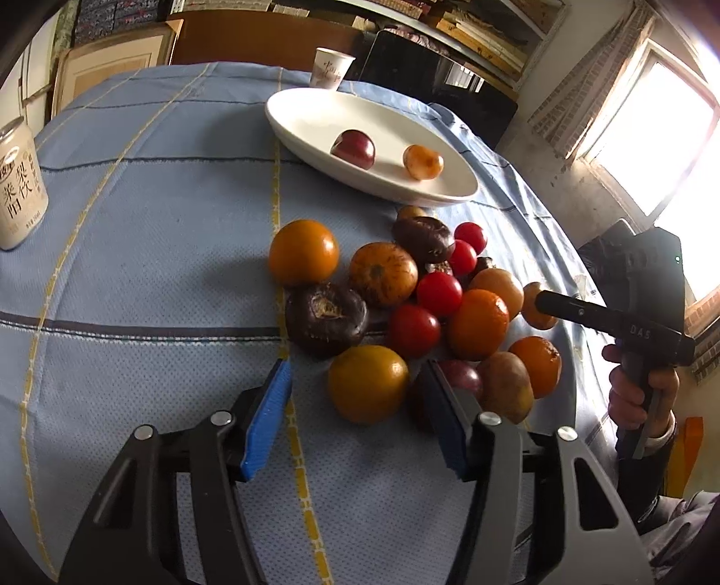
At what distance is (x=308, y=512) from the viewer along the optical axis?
9.3cm

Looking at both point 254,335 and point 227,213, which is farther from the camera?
point 227,213

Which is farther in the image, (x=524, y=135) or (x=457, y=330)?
(x=524, y=135)

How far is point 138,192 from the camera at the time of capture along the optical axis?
15.3 centimetres

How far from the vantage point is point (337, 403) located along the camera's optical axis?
0.370 ft

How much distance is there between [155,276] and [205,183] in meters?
0.09

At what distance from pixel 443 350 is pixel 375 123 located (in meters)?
0.34

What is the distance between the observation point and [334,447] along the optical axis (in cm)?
11.6

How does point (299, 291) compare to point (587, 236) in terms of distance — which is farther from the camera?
point (587, 236)

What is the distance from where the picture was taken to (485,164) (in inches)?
18.93

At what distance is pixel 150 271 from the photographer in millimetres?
129

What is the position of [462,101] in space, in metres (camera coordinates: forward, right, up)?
(1.146, 0.576, 1.058)

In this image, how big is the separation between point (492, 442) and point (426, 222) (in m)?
0.14

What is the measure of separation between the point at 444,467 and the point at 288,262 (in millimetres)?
139

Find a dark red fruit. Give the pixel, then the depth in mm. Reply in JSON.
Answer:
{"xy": [463, 375], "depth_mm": 129}

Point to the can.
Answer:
(20, 183)

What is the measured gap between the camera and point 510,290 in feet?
0.59

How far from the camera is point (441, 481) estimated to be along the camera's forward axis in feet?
0.39

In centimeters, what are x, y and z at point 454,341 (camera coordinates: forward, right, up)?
(16.2, 6.1, -2.8)
